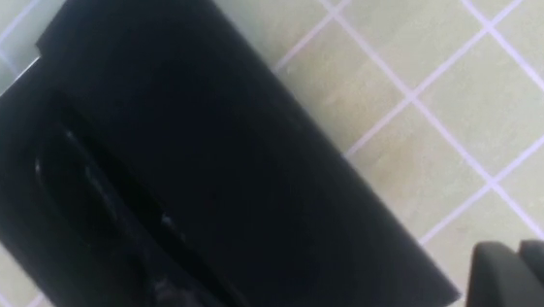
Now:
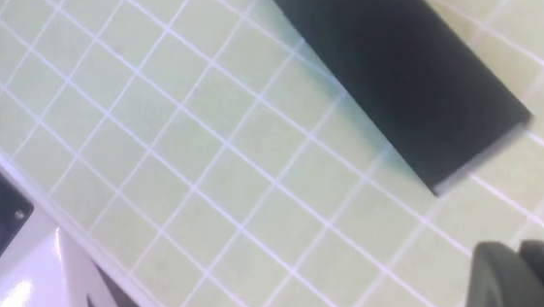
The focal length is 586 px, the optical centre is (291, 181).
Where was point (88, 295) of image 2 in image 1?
out of view
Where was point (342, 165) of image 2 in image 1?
out of view
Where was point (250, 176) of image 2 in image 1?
out of view
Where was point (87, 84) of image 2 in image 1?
out of view
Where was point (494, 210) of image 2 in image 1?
out of view
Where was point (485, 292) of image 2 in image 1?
on the gripper
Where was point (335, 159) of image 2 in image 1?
out of view
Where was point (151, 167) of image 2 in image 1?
out of view
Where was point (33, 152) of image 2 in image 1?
out of view
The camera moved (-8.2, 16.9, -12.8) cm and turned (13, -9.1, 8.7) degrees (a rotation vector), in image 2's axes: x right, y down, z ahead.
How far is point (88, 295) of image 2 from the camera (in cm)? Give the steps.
Same point in image 1: out of view, so can't triangulate
Estimated depth ≈ 45.1 cm
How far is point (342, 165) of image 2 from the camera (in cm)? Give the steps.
Same point in image 1: out of view, so can't triangulate
Estimated depth ≈ 38.8 cm
